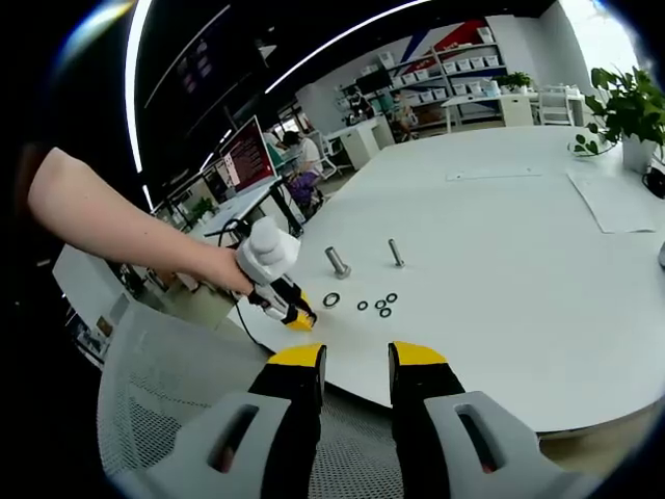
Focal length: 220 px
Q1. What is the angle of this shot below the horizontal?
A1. roughly 30°

